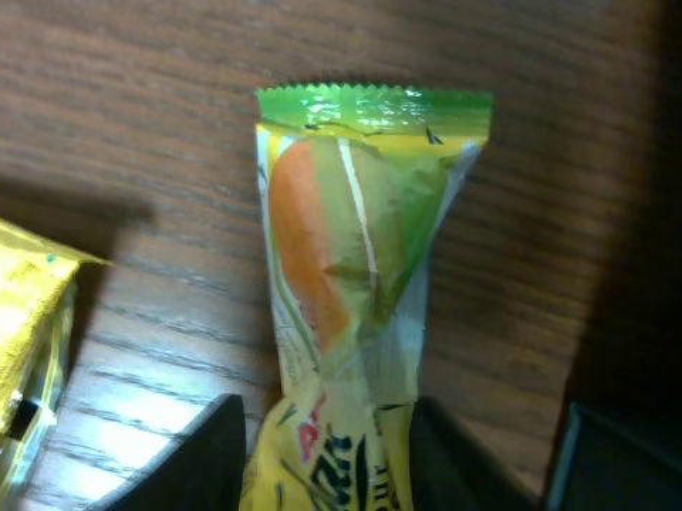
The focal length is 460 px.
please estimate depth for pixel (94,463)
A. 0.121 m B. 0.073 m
A.
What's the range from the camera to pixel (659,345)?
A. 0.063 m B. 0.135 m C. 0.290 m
B.
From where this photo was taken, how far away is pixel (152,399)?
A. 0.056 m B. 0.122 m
B.
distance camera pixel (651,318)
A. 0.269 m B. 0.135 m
B.
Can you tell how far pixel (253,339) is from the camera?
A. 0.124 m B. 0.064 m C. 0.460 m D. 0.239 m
A.
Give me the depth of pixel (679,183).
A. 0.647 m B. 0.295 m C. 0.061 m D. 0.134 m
D.
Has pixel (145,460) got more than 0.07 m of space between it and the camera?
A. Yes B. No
A.
